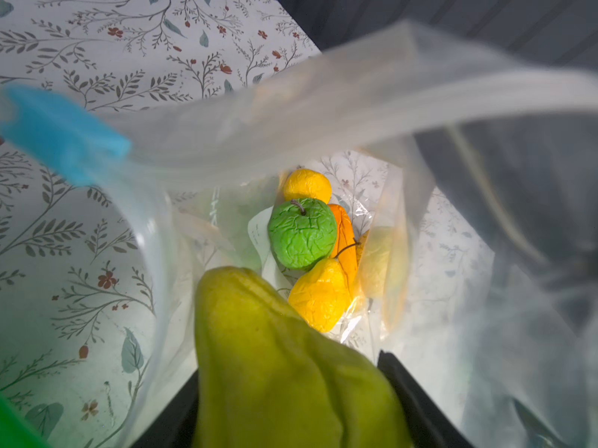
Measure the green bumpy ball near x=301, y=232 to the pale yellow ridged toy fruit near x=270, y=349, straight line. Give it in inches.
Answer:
6.6 in or so.
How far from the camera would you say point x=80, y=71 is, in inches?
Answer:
Close to 10.3 in.
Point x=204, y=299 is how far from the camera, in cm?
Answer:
The depth is 7.8 cm.
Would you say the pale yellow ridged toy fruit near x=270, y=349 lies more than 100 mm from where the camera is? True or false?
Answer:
False
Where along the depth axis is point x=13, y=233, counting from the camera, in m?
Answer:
The depth is 0.196 m.
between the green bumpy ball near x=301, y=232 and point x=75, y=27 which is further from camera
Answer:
Point x=75, y=27 is further away.
